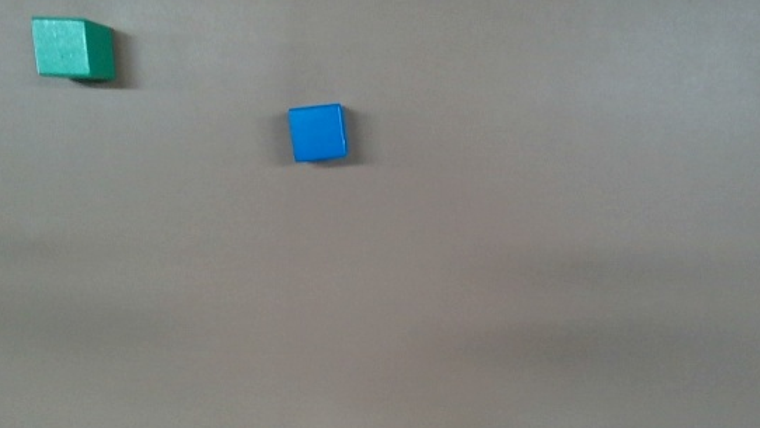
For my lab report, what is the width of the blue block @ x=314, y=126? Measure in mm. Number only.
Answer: 50
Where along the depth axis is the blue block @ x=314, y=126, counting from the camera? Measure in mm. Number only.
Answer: 512
